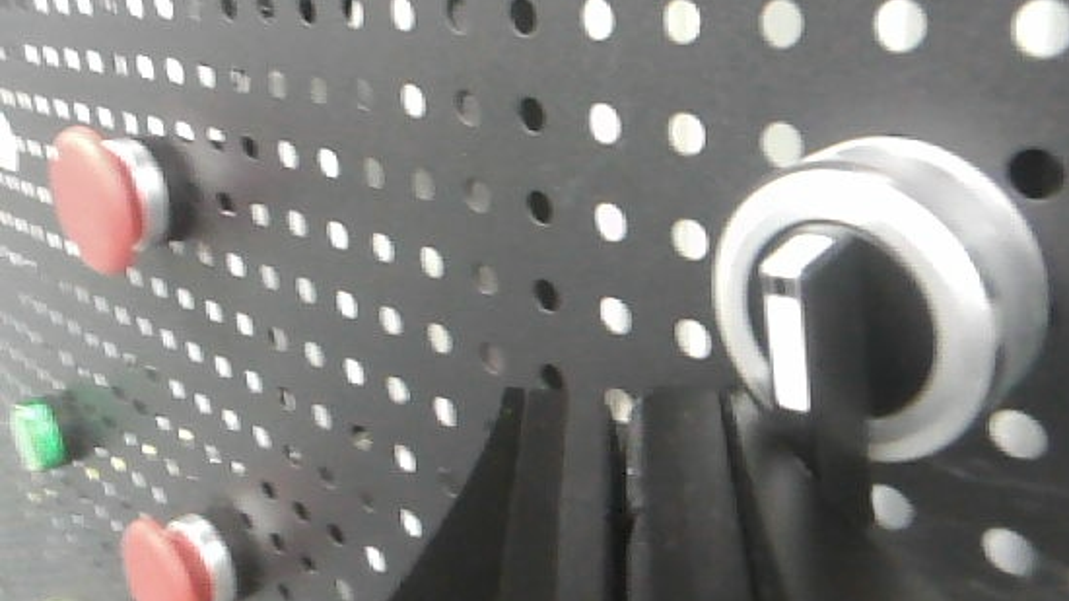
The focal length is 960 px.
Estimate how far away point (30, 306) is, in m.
0.376
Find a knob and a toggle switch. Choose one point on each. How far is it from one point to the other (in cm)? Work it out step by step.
Knob: at (943, 234), depth: about 10.9 cm
Toggle switch: at (123, 193), depth: about 23.8 cm
Gap in the image plane: about 15.8 cm
Depth gap = 23.8 - 10.9 = 12.9 cm
Distance = sqrt(gap in the image plane^2 + depth gap^2) = sqrt(15.8^2 + 12.9^2) = 20.4 cm
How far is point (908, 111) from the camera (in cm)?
12.2
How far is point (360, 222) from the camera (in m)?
0.206
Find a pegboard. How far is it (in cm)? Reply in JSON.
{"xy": [473, 34], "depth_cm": 16.8}
